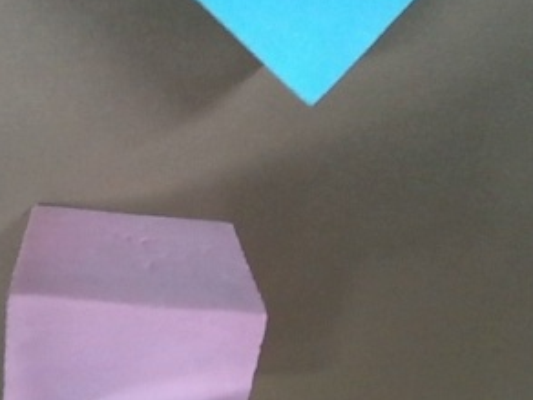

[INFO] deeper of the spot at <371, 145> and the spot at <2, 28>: the spot at <371, 145>
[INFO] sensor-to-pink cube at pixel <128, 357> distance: 172 mm
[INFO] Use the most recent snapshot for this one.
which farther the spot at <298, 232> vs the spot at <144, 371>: the spot at <298, 232>
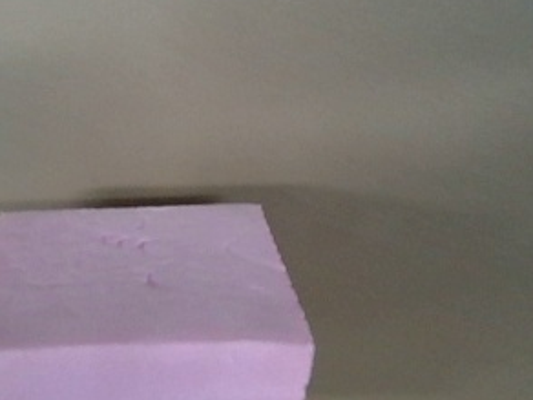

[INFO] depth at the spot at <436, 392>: 225 mm
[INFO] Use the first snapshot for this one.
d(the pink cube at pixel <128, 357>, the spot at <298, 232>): 81 mm
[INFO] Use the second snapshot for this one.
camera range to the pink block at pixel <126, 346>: 115 mm
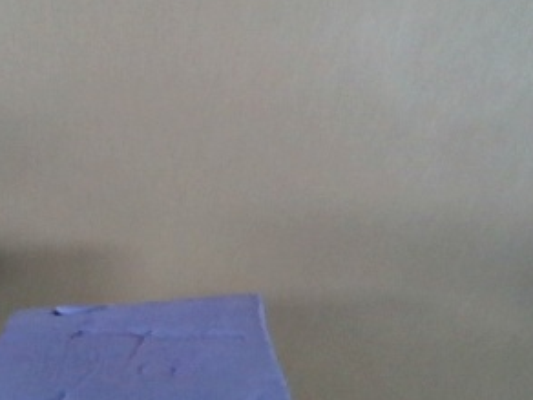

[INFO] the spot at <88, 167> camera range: 262 mm
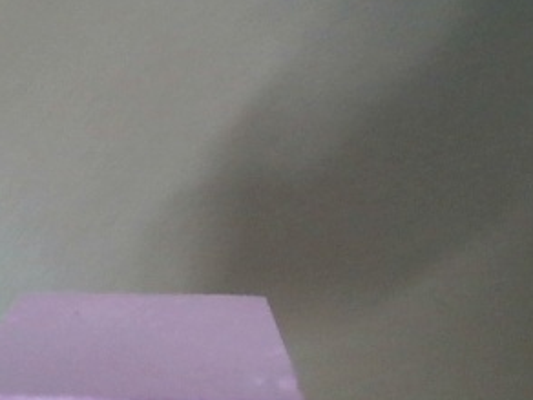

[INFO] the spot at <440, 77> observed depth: 262 mm
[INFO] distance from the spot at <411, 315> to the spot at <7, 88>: 171 mm
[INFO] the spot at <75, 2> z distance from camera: 251 mm
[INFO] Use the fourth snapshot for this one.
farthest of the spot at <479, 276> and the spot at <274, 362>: the spot at <479, 276>
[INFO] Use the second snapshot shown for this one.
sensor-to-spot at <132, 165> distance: 190 mm
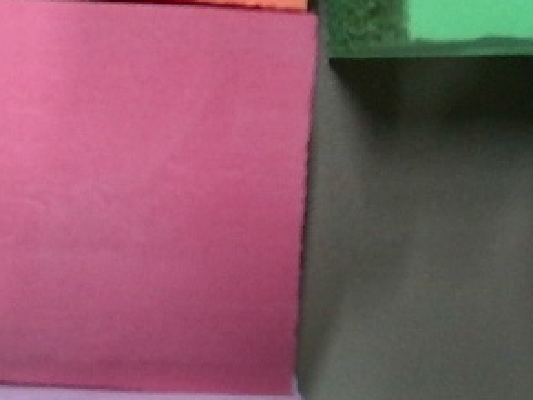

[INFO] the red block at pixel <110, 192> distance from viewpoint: 106 mm
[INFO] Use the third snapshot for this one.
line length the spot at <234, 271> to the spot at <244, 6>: 100 mm
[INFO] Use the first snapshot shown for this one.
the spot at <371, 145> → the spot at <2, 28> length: 117 mm
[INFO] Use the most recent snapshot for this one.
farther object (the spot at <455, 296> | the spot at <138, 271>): the spot at <455, 296>
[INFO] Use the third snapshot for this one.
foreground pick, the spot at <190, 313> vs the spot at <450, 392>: the spot at <190, 313>
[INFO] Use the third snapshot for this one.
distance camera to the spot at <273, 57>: 265 mm
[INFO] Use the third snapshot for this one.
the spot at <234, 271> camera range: 276 mm
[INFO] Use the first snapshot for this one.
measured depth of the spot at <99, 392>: 174 mm
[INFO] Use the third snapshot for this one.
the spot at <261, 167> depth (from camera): 271 mm
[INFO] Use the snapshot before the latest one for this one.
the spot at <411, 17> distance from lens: 259 mm
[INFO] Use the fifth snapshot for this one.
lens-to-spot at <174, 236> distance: 108 mm
